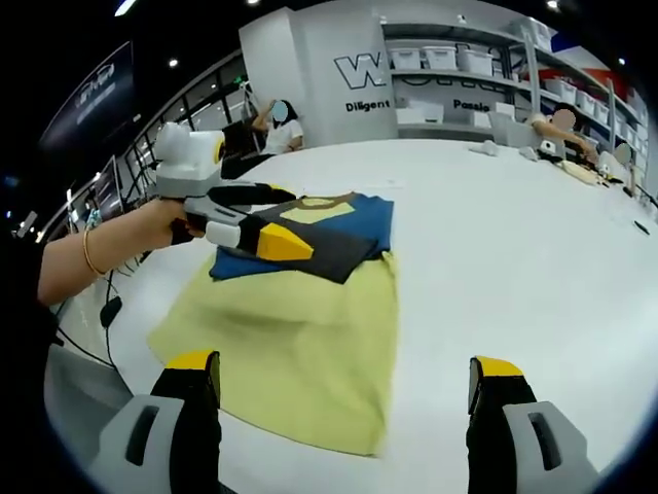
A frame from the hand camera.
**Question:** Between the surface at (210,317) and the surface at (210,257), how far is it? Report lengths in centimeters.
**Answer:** 16.6

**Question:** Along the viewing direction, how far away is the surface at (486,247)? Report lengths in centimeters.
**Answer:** 26.8

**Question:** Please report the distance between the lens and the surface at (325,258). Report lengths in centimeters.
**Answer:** 30.6

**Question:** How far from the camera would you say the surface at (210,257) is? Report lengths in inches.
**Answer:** 15.0

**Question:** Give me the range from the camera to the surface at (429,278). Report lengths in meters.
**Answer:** 0.251

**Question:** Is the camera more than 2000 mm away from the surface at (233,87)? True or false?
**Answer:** true

